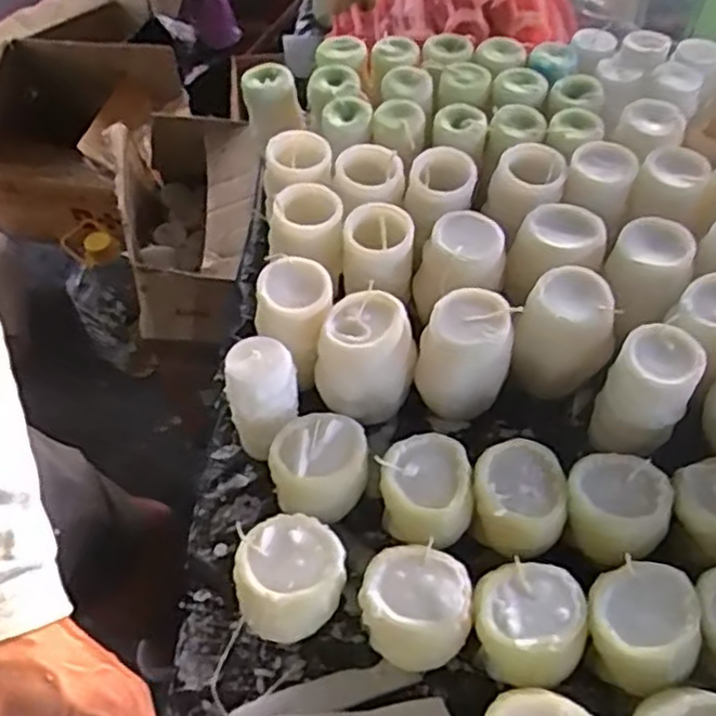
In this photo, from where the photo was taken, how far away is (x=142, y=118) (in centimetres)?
133.6

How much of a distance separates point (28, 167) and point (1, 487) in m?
1.141

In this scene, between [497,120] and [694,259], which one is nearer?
[694,259]

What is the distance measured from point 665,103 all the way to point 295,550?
21.67 inches

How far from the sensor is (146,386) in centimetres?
143.8

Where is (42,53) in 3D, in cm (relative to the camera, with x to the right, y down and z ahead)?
(-56.2, -54.3, 135.6)

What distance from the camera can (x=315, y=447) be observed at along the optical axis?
21.93 inches

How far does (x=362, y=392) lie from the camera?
58.6 centimetres

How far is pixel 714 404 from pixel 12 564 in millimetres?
486

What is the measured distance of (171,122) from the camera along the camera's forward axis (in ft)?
4.181

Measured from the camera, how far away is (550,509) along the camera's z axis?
0.528 metres

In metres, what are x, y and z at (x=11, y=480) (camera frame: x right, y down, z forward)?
(-0.167, 0.059, 0.366)

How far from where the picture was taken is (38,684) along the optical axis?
32.7 cm

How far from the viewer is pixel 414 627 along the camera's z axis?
47.8 cm

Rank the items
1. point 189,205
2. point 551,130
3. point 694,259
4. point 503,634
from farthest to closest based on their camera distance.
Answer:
point 189,205
point 551,130
point 694,259
point 503,634

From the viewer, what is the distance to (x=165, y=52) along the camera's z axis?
1328mm

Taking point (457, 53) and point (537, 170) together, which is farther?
point (457, 53)

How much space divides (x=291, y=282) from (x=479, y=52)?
1.175ft

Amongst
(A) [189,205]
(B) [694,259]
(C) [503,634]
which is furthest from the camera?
(A) [189,205]

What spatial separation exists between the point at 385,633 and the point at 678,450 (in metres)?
0.295

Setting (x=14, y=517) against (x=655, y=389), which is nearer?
(x=14, y=517)

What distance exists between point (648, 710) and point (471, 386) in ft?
0.832

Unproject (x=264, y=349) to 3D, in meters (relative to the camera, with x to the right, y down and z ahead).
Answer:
(-0.068, -0.006, 0.552)
